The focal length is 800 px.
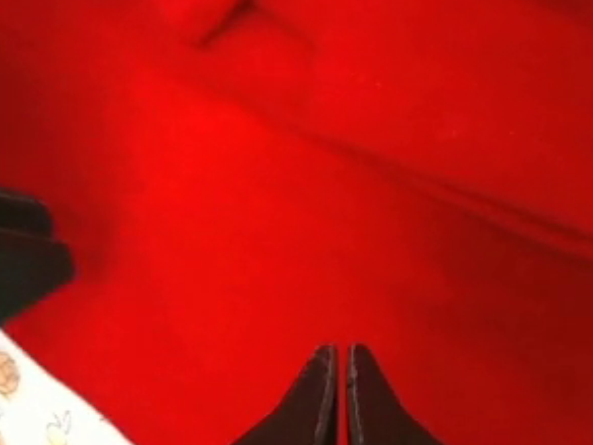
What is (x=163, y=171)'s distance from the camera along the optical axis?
0.721 feet

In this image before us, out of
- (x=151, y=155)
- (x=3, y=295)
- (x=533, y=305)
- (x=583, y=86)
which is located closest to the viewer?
(x=583, y=86)

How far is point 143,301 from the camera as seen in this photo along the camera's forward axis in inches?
9.21

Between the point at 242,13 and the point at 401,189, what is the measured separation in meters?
0.06

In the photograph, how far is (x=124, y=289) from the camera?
0.24m

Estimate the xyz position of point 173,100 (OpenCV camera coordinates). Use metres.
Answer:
(-0.032, -0.032, 0.213)

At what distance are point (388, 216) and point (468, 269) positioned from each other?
2.3 cm

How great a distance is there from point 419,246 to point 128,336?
0.323ft

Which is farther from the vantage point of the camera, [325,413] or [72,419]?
[72,419]

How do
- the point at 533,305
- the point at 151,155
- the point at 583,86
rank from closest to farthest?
the point at 583,86 → the point at 533,305 → the point at 151,155

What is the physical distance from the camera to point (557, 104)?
157 millimetres

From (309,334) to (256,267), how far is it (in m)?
0.02

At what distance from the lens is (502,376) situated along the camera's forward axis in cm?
18.4

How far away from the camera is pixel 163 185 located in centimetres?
22.1

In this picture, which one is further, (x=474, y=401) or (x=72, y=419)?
(x=72, y=419)

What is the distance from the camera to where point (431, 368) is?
0.633 feet

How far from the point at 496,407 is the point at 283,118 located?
85mm

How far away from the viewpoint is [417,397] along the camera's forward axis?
0.643ft

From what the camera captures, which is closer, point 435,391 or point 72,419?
point 435,391

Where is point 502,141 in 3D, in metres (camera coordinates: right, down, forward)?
(0.042, -0.016, 0.161)

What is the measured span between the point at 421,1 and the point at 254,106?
5.1cm

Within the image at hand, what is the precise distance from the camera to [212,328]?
223 mm

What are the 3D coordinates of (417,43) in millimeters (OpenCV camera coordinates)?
(26, -37, 168)
